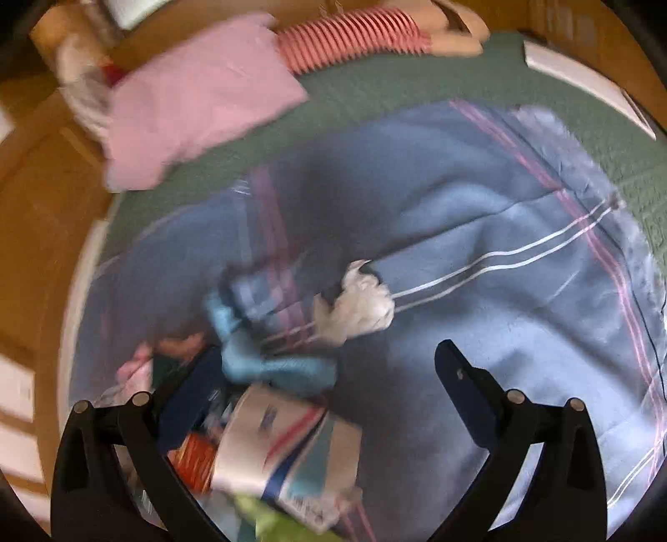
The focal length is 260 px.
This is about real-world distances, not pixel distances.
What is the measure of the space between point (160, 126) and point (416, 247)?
58.5 centimetres

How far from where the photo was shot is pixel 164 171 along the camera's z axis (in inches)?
18.49

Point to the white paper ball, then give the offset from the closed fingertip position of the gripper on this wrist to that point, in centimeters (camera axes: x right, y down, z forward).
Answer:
(359, 309), offset (2.1, -0.7, 6.9)

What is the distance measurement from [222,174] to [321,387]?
36.3 centimetres

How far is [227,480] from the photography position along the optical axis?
0.341 ft

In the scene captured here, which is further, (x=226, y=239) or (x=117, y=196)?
(x=117, y=196)

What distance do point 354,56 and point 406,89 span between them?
0.30 metres

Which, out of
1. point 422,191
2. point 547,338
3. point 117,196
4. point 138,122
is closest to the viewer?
point 547,338

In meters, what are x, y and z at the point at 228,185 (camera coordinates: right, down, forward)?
(-0.157, -0.131, 0.358)

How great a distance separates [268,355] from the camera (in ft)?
0.65

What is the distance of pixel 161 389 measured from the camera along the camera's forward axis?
0.226ft

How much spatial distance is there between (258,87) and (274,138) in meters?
0.17

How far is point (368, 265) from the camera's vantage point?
223 millimetres

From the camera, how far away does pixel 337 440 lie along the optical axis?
0.448ft

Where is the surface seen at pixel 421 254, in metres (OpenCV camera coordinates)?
(0.079, -0.014, 0.213)

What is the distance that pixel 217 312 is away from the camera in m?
0.21

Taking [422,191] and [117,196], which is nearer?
[422,191]

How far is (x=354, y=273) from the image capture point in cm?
21.4
